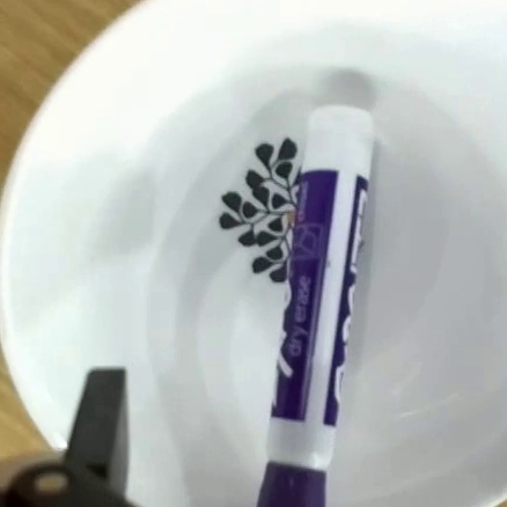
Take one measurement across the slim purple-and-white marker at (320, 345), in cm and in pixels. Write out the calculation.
Physical span ≈ 1.4 cm
Edge pixels: (282, 341), (344, 349)
Apparent span = √((344 - 282)² + (349 - 341)²) = 63 px
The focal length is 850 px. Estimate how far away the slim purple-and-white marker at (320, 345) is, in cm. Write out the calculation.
Depth = focal length × physical span / apparent span = 850 × 1.4 / 63 = 18.9 cm
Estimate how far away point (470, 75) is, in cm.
20.0
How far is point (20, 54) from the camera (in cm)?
22.6
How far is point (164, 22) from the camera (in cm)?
16.9
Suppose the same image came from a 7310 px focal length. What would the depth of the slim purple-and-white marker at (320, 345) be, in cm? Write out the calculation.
Depth = focal length × physical span / apparent span = 7310 × 1.4 / 63 = 162.4 cm
